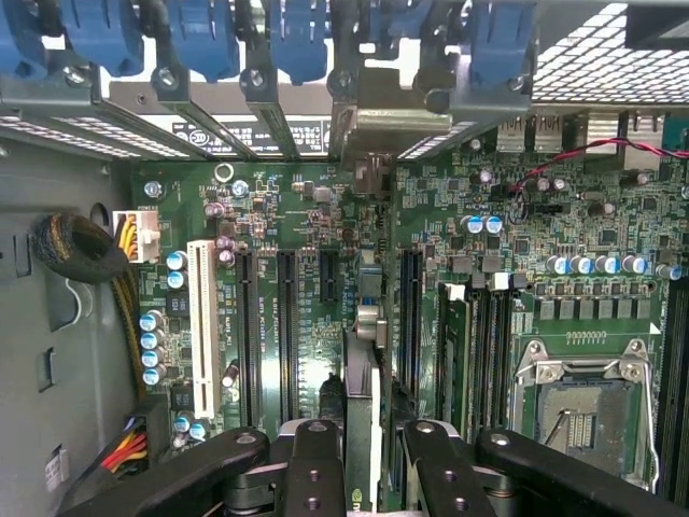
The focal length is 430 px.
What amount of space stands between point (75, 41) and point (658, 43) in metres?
0.114

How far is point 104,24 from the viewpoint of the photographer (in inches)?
3.22

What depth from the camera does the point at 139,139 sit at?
0.144 m

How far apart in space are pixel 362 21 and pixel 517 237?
0.512ft

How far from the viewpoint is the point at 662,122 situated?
0.181 metres

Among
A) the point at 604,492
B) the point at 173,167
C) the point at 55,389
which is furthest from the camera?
the point at 173,167

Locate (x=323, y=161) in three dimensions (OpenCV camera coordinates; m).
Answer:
(-0.010, -0.050, 0.206)

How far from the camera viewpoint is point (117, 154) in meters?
0.178

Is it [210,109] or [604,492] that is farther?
[210,109]

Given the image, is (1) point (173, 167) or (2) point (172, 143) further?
(1) point (173, 167)

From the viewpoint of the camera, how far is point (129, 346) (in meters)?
0.210

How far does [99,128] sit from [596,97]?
0.589 ft

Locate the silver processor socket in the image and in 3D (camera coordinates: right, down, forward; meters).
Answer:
(576, 414), at (0.126, 0.081, 0.226)

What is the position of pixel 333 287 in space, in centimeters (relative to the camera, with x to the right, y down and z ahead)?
(-0.5, 1.2, 20.9)

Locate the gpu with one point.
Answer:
(363, 377)

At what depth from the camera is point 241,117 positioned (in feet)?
0.392

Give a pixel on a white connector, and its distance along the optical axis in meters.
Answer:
(199, 324), 0.201 meters

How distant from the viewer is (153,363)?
20.7 cm

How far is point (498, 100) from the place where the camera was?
100mm

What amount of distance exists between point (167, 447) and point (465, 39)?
21.6cm
